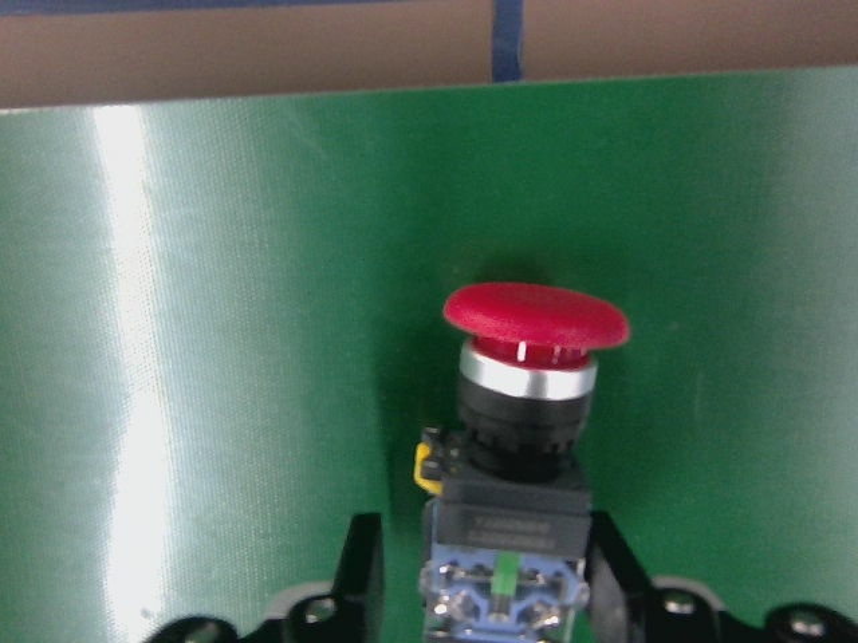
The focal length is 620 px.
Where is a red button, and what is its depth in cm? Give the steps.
Position in the image: (538, 323)
Endpoints: (444, 316), (628, 336)
Size in the image = √((628 − 444)² + (336 − 316)²) = 185 px
Actual size ≈ 4.0 cm
Depth = focal length × actual size / size in the image = 620 × 4.0 / 185 = 13.4 cm
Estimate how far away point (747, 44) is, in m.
0.206
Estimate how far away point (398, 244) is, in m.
0.148
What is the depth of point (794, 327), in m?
0.154
